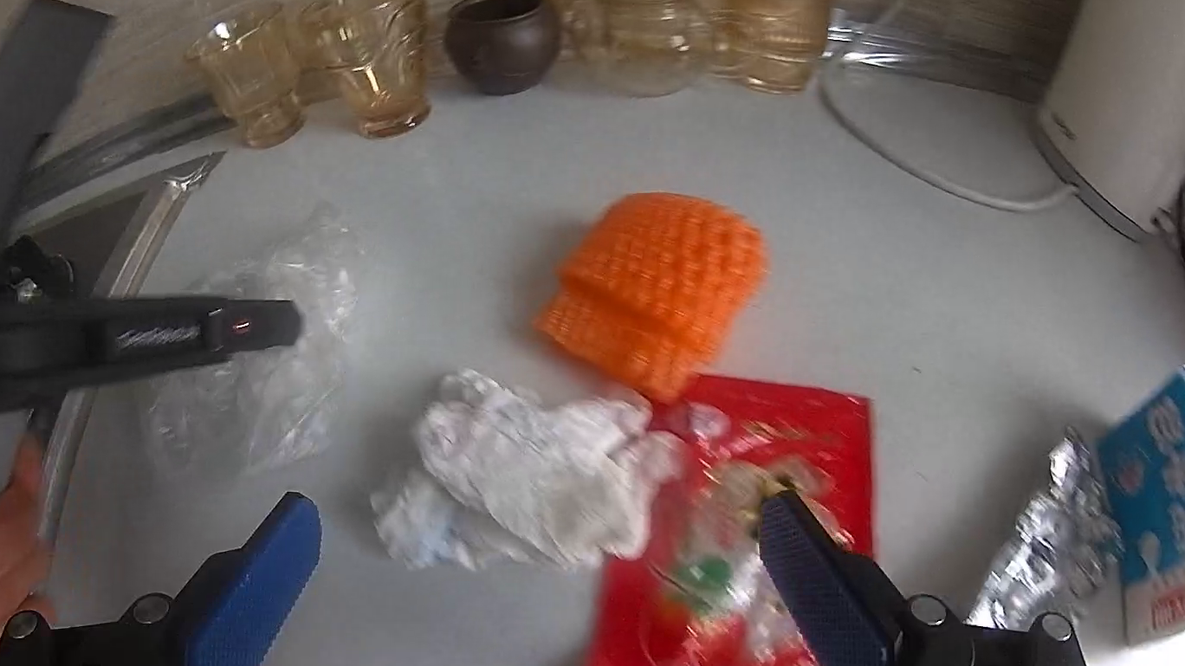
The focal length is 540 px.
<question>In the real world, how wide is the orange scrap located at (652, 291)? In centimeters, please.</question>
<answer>About 6.2 centimeters.</answer>
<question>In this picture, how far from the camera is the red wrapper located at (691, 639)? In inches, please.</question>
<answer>5.4 inches from the camera.</answer>
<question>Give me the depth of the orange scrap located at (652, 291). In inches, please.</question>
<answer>About 7.0 inches from the camera.</answer>
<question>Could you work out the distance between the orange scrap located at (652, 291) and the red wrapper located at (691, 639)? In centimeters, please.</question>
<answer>roughly 11.3 centimeters</answer>
